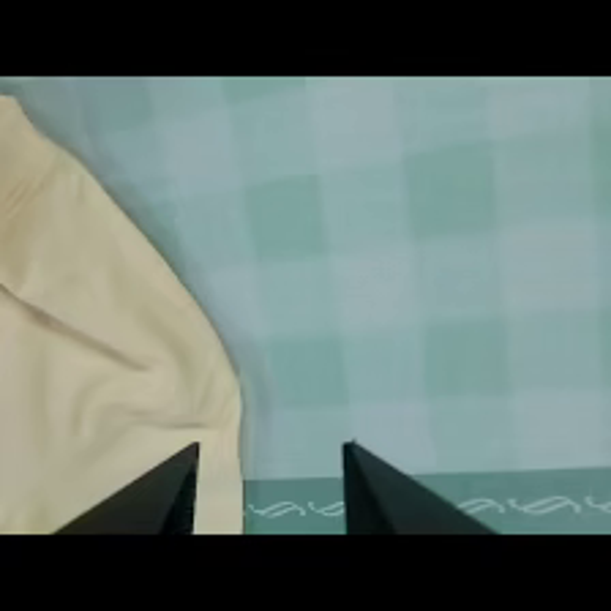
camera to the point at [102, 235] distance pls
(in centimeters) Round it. 35 cm
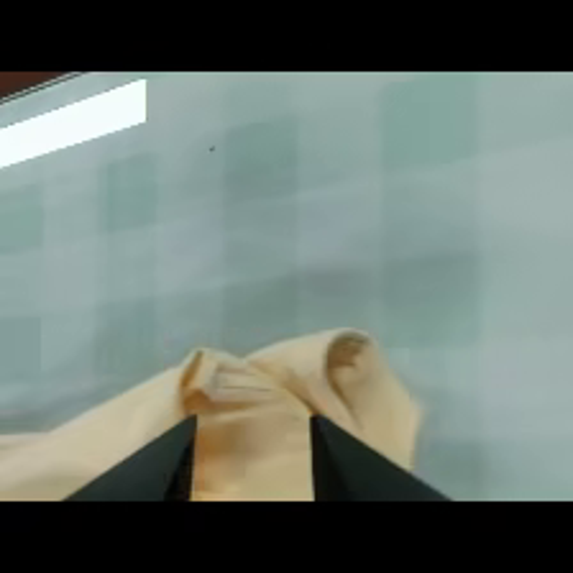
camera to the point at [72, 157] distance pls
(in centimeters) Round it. 33 cm
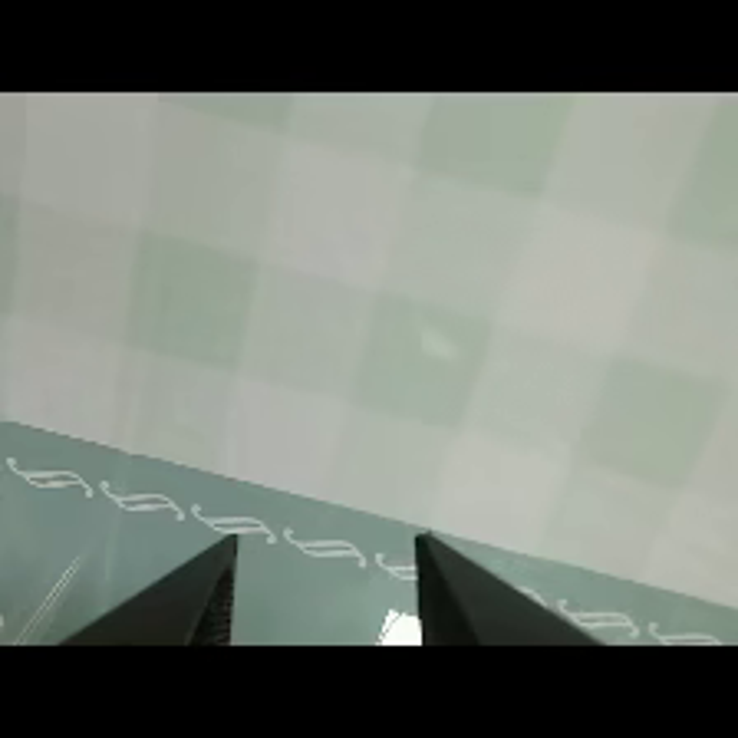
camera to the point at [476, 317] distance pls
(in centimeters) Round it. 25 cm
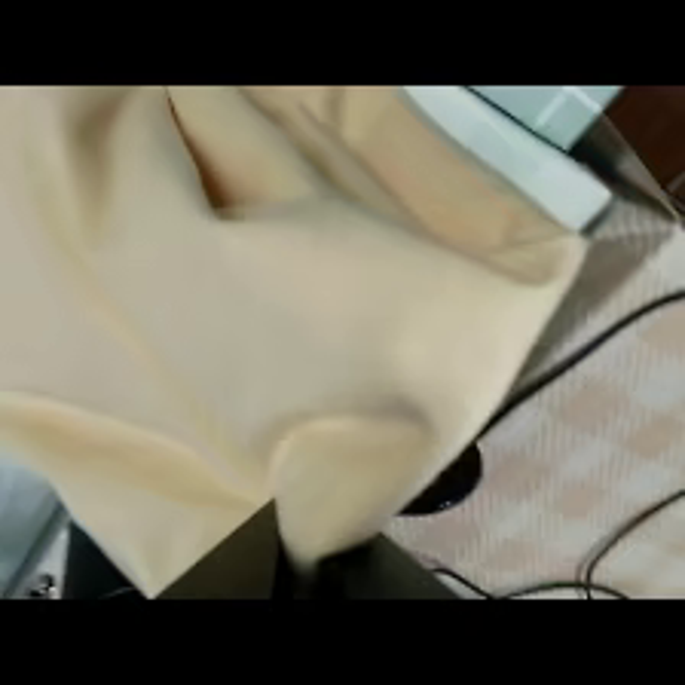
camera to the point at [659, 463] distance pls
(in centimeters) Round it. 52 cm
